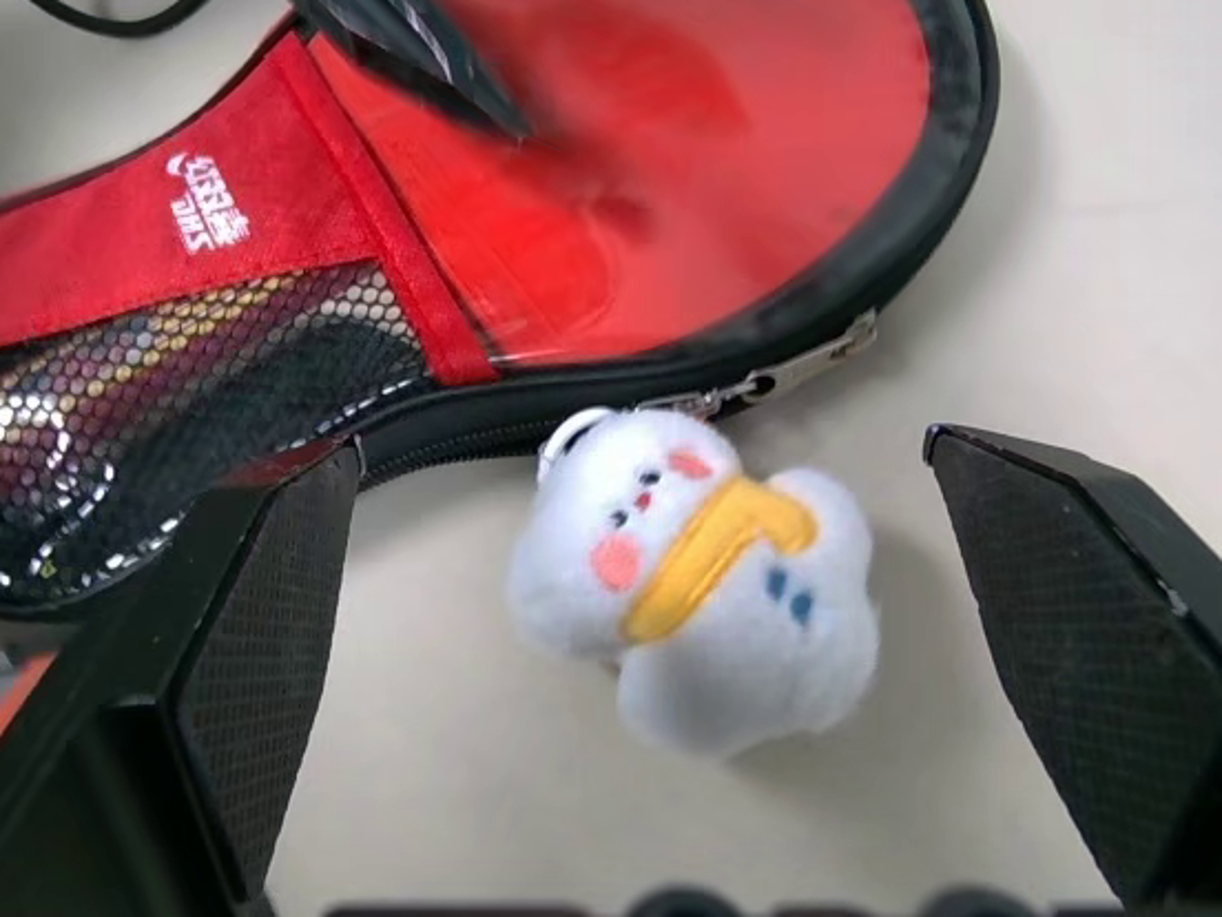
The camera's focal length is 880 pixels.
Question: I'm wondering whether the small white plush charm is less wide than 0.047 m.
(A) No
(B) Yes
Answer: A

Question: Need depth of the small white plush charm from the camera.
(A) 0.063 m
(B) 0.135 m
Answer: B

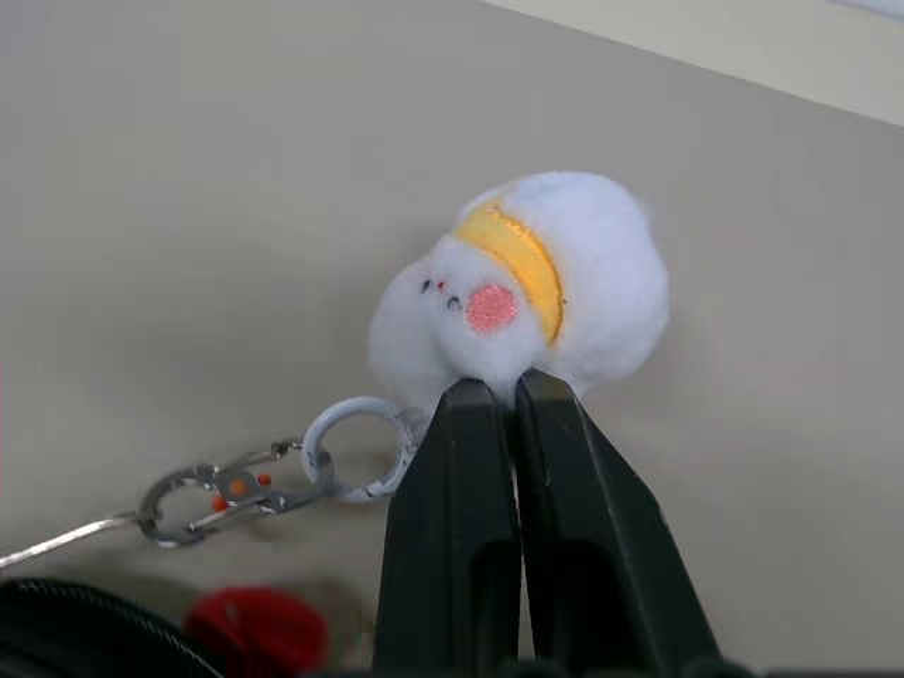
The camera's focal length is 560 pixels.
Question: I'm wondering whether the white plush charm is less wide than 0.02 m.
(A) No
(B) Yes
Answer: A

Question: Need depth of the white plush charm from the camera.
(A) 0.030 m
(B) 0.066 m
(C) 0.098 m
(D) 0.044 m
Answer: C

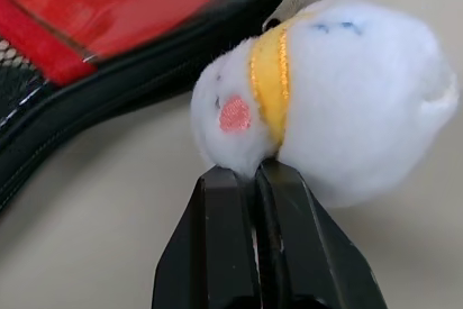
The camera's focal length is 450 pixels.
Question: Need depth of the small white plush charm from the camera.
(A) 0.085 m
(B) 0.175 m
Answer: A

